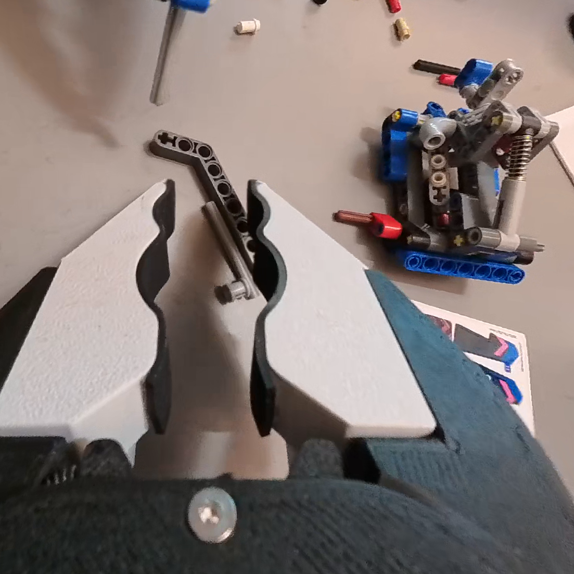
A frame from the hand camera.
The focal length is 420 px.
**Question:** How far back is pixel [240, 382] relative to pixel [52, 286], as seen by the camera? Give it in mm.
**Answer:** About 72 mm

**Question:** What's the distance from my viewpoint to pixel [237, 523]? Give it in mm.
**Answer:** About 54 mm

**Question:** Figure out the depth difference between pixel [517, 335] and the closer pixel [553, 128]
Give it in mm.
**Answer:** About 60 mm

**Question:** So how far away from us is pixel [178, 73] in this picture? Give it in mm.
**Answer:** About 157 mm

